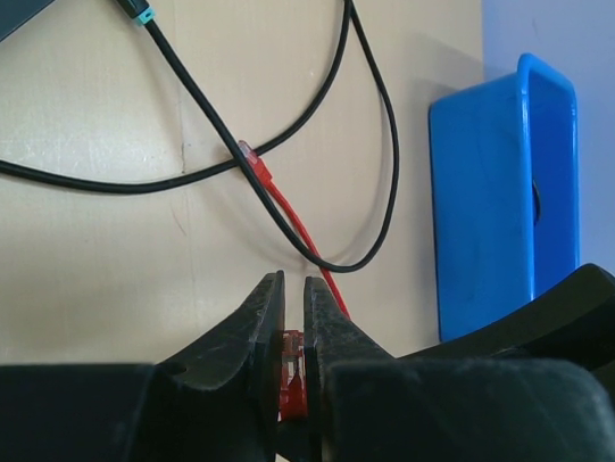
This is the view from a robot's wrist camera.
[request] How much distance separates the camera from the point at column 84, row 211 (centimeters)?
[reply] 24.4 cm
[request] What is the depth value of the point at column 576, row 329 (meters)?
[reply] 0.143 m
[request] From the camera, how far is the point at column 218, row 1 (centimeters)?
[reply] 31.4 cm
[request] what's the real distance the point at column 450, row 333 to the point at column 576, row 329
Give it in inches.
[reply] 18.2 in
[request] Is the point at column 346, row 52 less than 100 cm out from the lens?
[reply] yes
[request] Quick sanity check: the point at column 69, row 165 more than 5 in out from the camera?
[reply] yes
